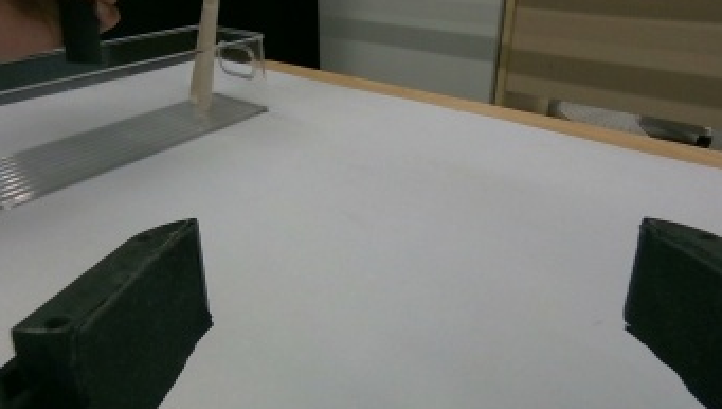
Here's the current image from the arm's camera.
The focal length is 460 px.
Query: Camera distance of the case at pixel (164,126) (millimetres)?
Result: 398 millimetres
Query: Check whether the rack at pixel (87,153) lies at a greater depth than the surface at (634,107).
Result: no
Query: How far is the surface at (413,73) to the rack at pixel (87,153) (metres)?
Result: 1.428 metres
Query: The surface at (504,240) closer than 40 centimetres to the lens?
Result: yes
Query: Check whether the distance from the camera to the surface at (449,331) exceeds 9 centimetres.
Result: yes
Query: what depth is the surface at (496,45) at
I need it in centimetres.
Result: 144.0 centimetres
